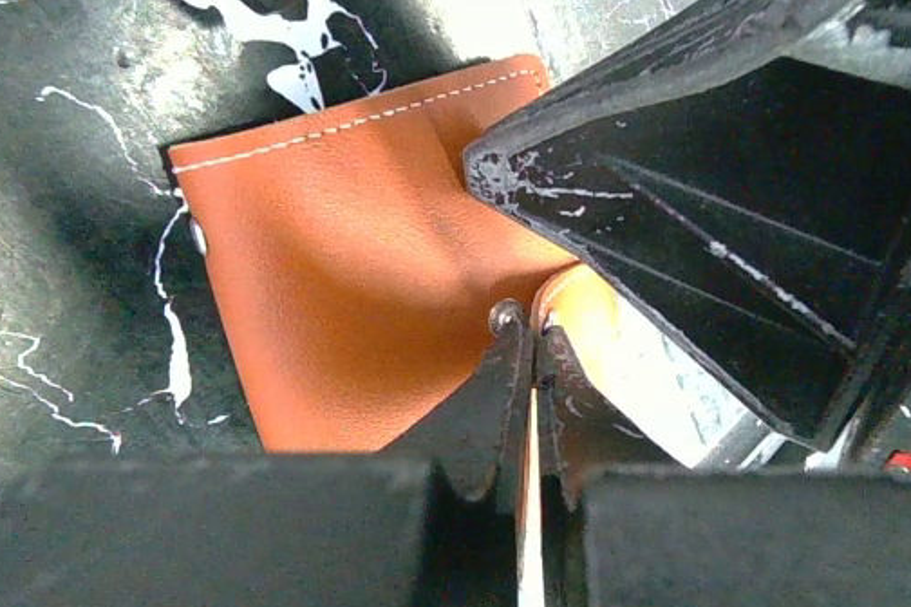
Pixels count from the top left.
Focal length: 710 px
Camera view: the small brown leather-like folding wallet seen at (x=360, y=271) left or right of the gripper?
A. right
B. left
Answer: B
